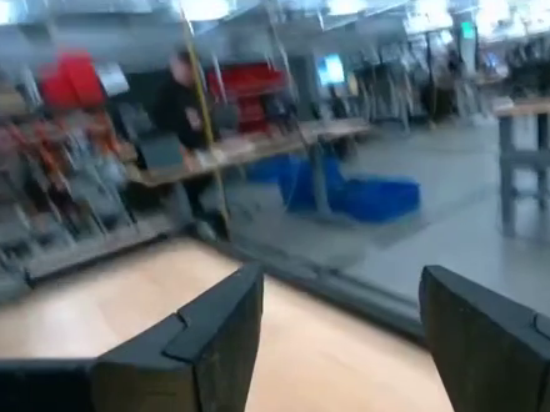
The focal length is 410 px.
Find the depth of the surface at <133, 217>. 95.7 inches
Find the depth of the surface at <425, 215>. 124.9 inches
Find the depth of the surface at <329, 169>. 141.9 inches
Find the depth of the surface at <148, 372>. 1.8 inches
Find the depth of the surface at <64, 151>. 86.2 inches
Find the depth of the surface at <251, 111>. 158.5 inches
